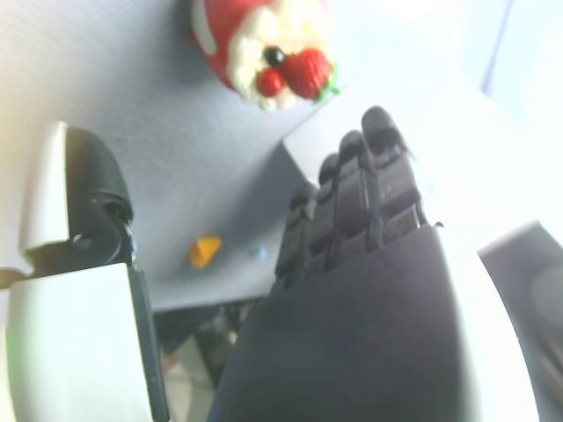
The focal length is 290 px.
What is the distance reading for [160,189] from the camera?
24.4cm

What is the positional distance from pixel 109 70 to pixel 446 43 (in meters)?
0.28

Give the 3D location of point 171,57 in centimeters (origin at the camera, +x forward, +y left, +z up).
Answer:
(16.0, 7.2, 9.3)

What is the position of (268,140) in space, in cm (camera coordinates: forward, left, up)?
(26.0, 2.9, 7.6)

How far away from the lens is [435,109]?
0.22m

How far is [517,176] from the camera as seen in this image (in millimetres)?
187

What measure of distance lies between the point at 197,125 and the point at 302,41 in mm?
105

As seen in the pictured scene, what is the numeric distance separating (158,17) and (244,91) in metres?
0.05

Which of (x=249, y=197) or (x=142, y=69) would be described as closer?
(x=142, y=69)

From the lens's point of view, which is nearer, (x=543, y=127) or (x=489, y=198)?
(x=489, y=198)

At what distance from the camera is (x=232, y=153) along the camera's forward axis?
25.1cm

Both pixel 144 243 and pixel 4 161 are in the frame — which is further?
pixel 144 243

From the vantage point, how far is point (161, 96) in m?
0.18

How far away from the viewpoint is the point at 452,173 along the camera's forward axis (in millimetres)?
203

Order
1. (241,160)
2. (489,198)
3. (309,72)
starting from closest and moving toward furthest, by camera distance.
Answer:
1. (309,72)
2. (489,198)
3. (241,160)

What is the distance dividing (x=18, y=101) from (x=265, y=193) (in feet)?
0.72

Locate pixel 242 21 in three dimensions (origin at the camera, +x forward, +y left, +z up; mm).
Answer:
(126, 26, 89)

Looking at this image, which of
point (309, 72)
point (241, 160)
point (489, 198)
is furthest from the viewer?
point (241, 160)

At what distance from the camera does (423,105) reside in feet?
0.72

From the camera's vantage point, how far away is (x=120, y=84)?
0.16 metres

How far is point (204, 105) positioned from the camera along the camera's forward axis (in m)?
0.20

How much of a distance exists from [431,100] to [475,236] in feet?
0.35
